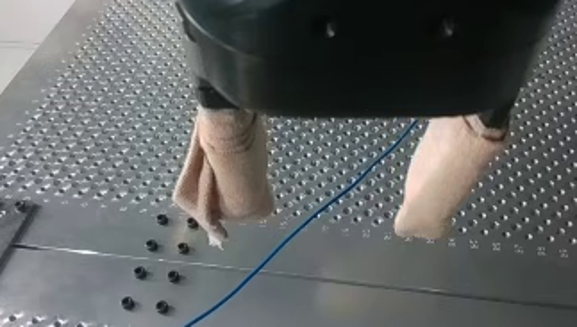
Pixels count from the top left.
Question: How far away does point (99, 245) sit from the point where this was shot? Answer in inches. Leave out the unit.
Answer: 20.2

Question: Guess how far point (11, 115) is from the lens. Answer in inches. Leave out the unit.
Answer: 25.4

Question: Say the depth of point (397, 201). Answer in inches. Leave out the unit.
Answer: 21.1

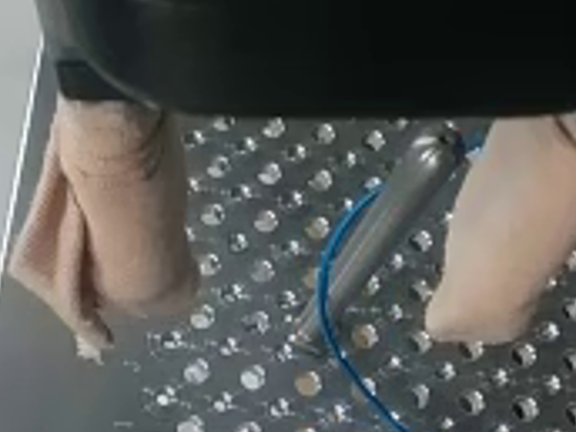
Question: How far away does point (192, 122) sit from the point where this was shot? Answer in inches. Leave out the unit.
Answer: 15.4

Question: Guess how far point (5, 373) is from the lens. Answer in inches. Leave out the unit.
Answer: 13.6

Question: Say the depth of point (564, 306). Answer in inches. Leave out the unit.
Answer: 15.4

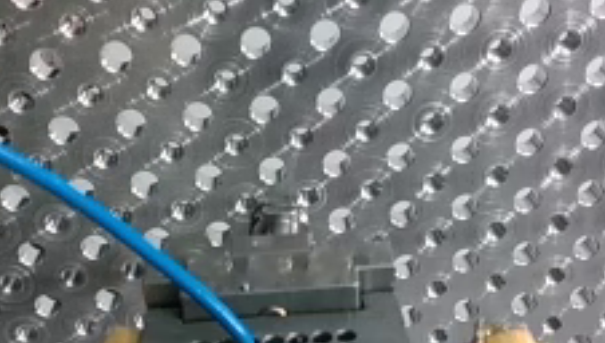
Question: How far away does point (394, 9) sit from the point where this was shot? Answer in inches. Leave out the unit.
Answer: 9.1

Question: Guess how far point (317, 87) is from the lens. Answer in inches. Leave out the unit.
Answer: 9.4

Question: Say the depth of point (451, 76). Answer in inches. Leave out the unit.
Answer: 9.5

